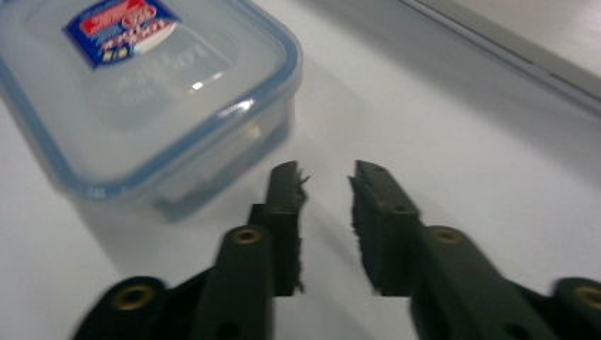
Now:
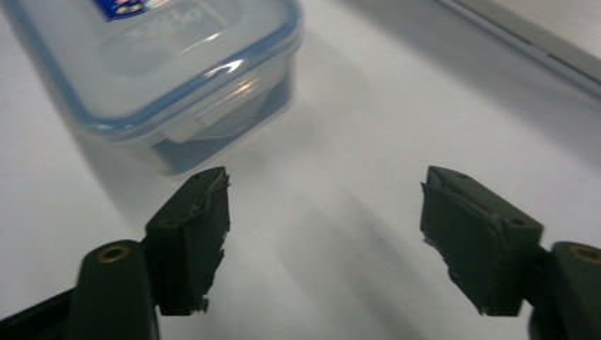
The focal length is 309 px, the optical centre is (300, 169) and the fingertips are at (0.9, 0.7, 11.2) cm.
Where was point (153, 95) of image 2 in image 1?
[147, 154]
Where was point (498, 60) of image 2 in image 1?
[499, 80]
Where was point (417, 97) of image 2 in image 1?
[417, 122]
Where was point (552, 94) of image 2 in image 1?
[556, 115]
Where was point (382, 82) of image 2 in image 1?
[380, 108]
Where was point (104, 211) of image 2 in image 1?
[100, 265]
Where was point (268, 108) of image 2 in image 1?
[268, 146]
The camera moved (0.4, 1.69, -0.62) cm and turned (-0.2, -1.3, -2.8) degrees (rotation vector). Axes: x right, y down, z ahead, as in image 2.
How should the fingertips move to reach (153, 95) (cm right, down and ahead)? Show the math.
Match in image 1: (147, 154)
Lens distortion: small
Corrected for the turn = (147, 154) rotated by (0.2, 1.3, 2.8) degrees = (157, 146)
Shift in y = 146 - 95 = 51 px
Pixels from centre = 146 - 169 = -23 px
Depth = (focal length * move down - pixels from centre * move ahead) / shift = (309 * 1.69 - (-23) * (-0.62)) / 51 = (522.21 - 14.26) / 51 = 507.95 / 51 = 10.0 cm
Right of the camera = (x - centre x) * depth / focal length = (153 - 300) * 10.0 / 309 = -4.8 cm
Down from the camera = (y - centre y) * depth / focal length = (95 - 169) * 10.0 / 309 = -2.4 cm
From the fingertips = (right, down, depth) - fingertips = (-4.8, -2.4, 10.0) - (0.9, 0.7, 11.2) = (-5.7, -3.1, -1.2) cm
Between the fingers? no
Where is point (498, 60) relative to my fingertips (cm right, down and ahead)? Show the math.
Match in image 1: (499, 80)
Lens distortion: small
Corrected for the turn = (499, 80) rotated by (0.2, 1.3, 2.8) degrees = (514, 88)
Shift in y = 88 - 60 = 28 px
Pixels from centre = 88 - 169 = -81 px
Depth = (focal length * move down - pixels from centre * move ahead) / shift = (309 * 1.69 - (-81) * (-0.62)) / 28 = (522.21 - 50.22) / 28 = 471.99 / 28 = 16.9 cm
Right of the camera ≈ 11.0 cm
Down from the camera ≈ -6.1 cm
From the fingertips = (right, down, depth) - fingertips = (11.0, -6.1, 16.9) - (0.9, 0.7, 11.2) = (10.1, -6.8, 5.7) cm
Between the fingers? no
